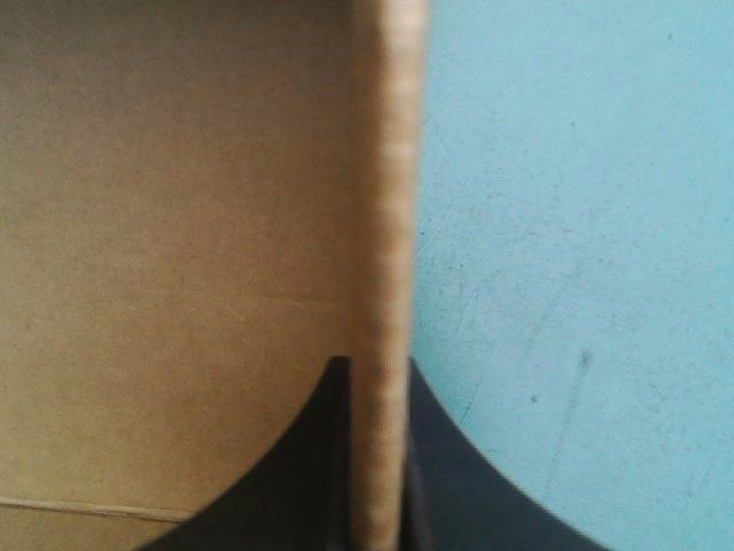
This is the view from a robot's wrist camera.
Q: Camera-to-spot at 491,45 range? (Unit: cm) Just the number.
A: 37.5
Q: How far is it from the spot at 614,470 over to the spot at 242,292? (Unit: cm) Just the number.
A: 25.5
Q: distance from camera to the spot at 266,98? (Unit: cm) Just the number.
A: 15.2
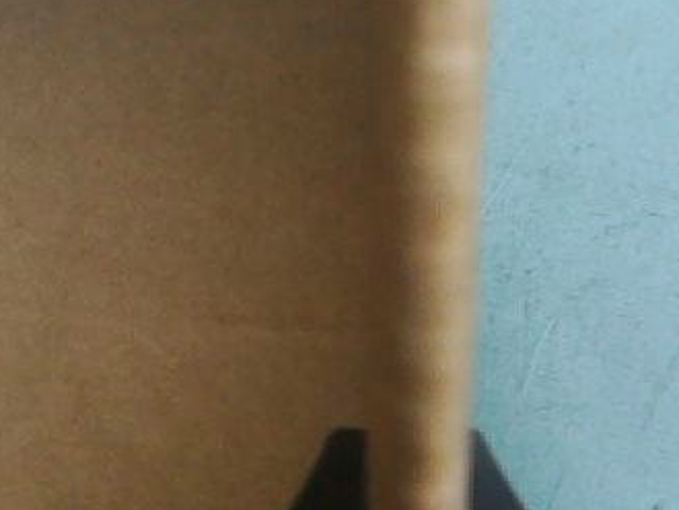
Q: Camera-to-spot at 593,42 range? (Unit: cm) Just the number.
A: 35.8
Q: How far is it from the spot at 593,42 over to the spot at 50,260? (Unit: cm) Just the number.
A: 24.6
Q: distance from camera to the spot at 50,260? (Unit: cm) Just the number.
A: 16.9
